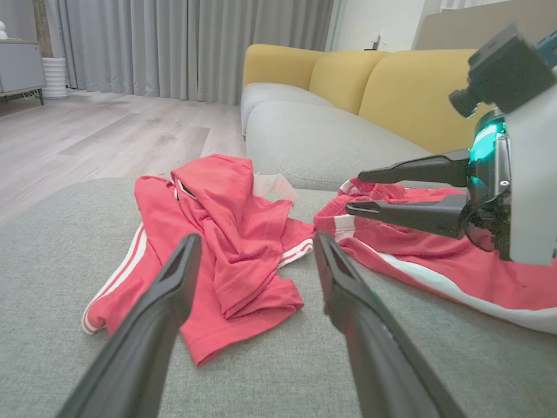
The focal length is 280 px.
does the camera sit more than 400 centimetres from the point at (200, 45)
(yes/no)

No.

